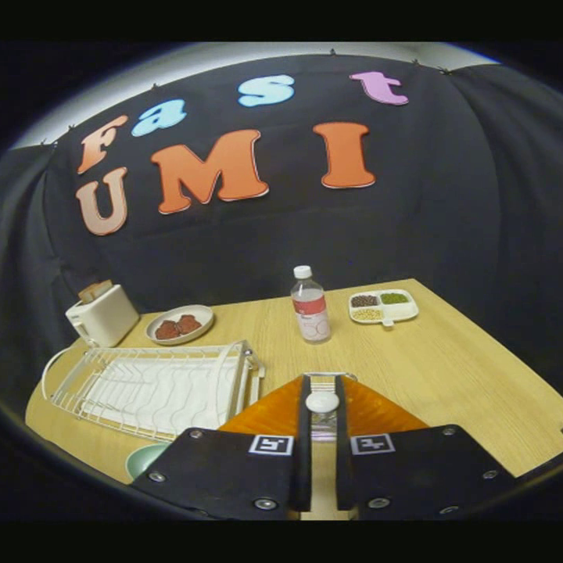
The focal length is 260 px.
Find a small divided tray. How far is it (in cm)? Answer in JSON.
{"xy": [365, 313], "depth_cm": 57.9}
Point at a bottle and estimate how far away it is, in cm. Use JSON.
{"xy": [306, 292], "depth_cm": 45.5}
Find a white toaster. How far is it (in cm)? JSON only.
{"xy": [105, 317], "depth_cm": 50.2}
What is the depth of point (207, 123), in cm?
55.6
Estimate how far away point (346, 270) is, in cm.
80.7
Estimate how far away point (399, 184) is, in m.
0.69
